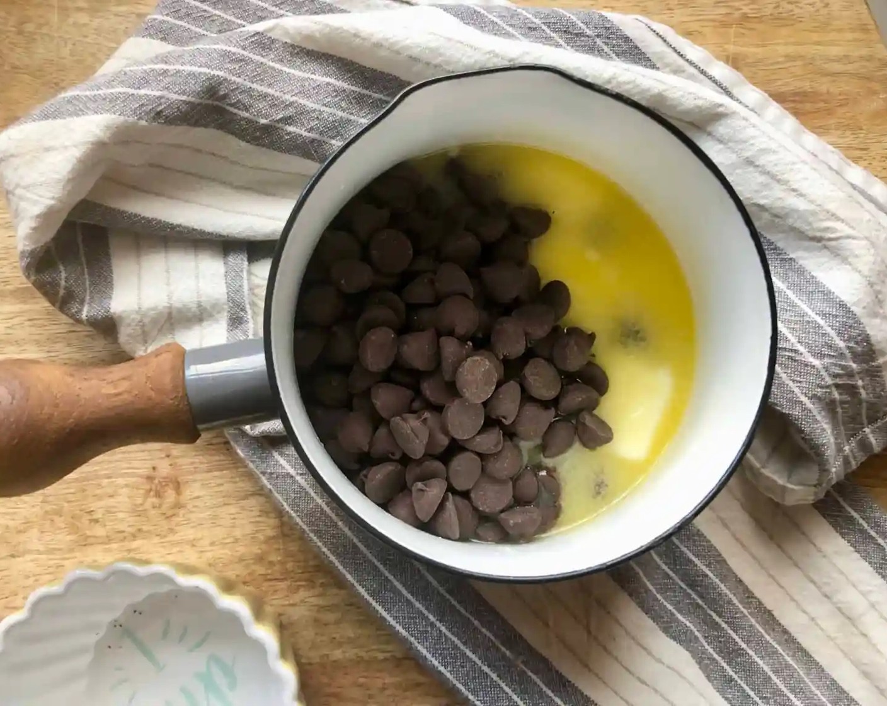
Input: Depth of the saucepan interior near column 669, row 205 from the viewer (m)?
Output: Approx. 0.420 metres
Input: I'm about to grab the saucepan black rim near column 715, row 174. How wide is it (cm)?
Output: Approx. 14.5 centimetres
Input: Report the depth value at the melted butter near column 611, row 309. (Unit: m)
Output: Approx. 0.436 metres
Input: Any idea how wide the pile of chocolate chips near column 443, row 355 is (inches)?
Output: Approx. 3.6 inches
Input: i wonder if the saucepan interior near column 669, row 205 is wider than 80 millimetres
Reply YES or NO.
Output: YES
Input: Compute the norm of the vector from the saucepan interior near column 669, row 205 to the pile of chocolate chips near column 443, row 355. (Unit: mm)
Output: Approx. 86 millimetres
